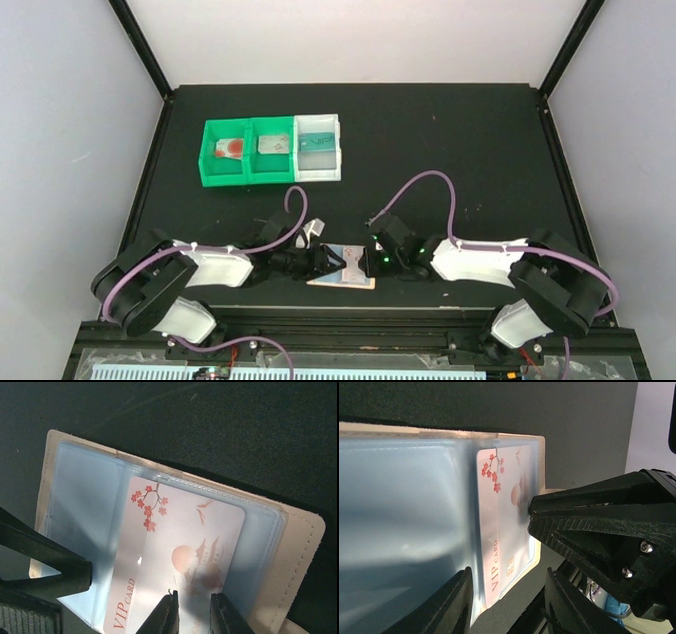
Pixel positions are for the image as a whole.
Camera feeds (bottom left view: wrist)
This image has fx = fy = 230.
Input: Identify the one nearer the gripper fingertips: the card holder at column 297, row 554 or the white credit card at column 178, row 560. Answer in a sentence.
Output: Between the white credit card at column 178, row 560 and the card holder at column 297, row 554, the end-of-arm tool is nearest to the white credit card.
